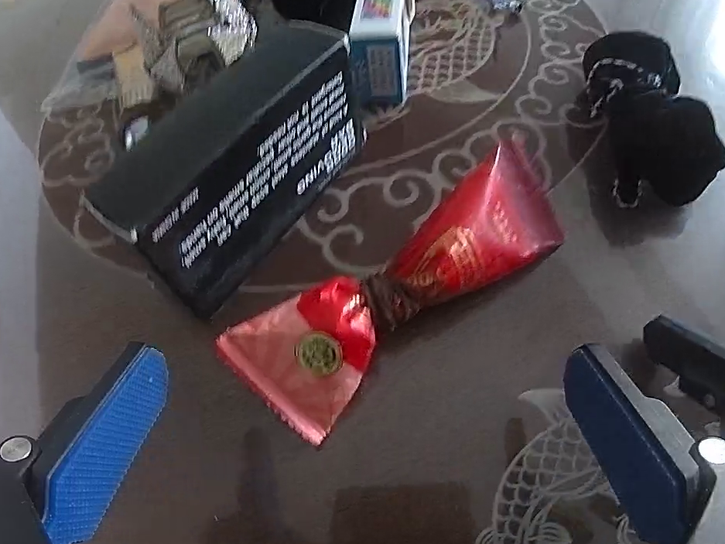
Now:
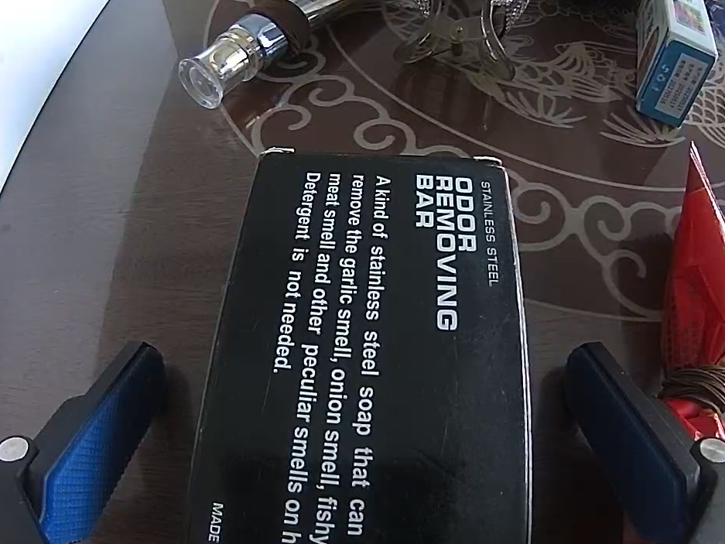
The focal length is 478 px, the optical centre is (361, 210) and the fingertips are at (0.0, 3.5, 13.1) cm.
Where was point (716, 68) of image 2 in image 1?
[456, 27]
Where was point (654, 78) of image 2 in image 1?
[358, 72]
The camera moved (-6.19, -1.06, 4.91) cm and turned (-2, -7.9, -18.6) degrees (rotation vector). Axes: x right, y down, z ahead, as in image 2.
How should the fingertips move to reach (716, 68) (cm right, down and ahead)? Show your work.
In image 1: (456, 27)
Lens distortion: too large to triangulate
Depth: about 18.5 cm
Right of the camera: about 18.0 cm
Down from the camera: about -7.2 cm
Offset = (right, down, depth) - fingertips = (18.0, -7.2, 18.5) - (0.0, 3.5, 13.1) = (18.0, -10.7, 5.4) cm
Between the fingers? no
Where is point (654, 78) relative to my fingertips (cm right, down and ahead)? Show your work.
In image 1: (358, 72)
Lens distortion: too large to triangulate
Depth: about 14.6 cm
Right of the camera: about 10.7 cm
Down from the camera: about -4.8 cm
Offset = (right, down, depth) - fingertips = (10.7, -4.8, 14.6) - (0.0, 3.5, 13.1) = (10.7, -8.3, 1.5) cm
Between the fingers? no
